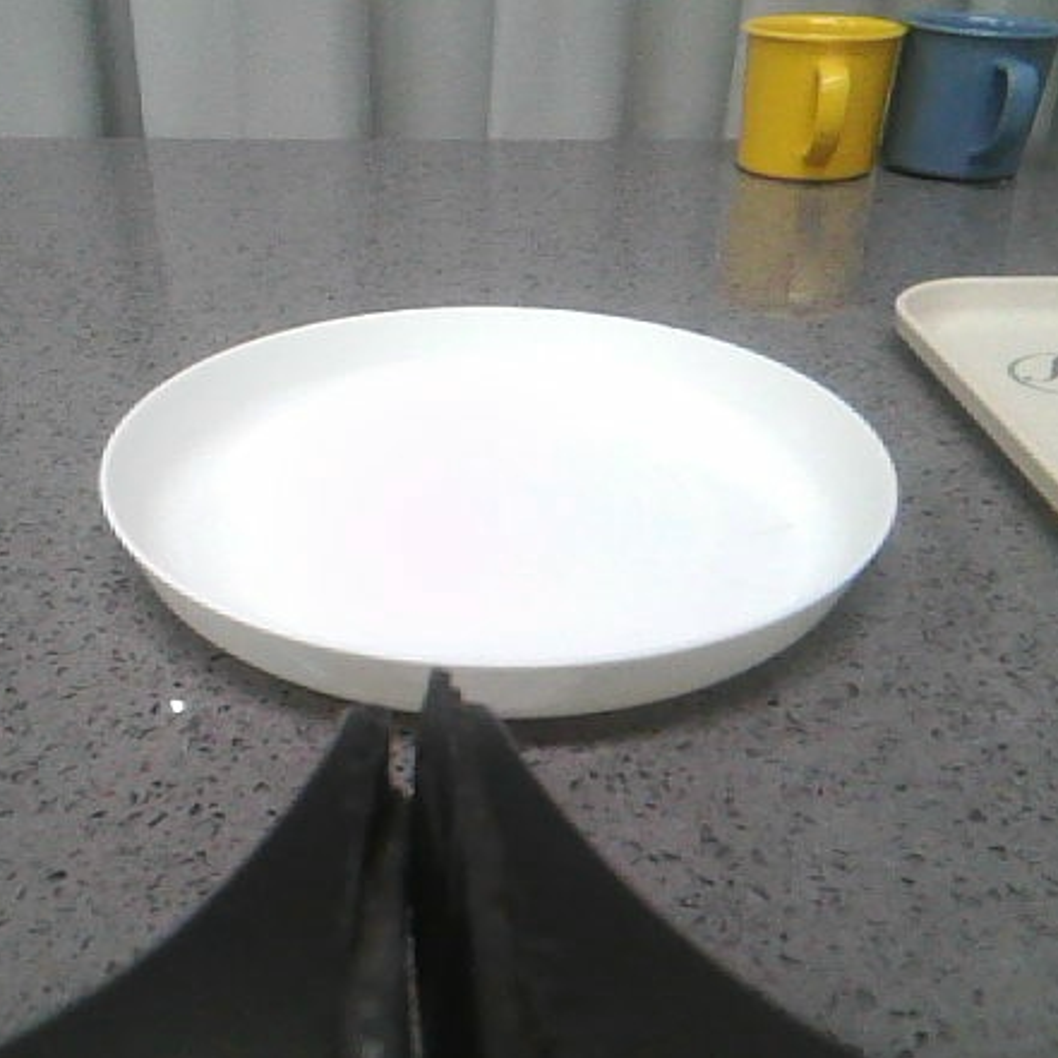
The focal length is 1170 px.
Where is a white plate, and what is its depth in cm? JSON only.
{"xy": [579, 512], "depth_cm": 28.7}
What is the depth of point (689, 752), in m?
0.211
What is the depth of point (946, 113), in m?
0.562
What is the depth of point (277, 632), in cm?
21.2
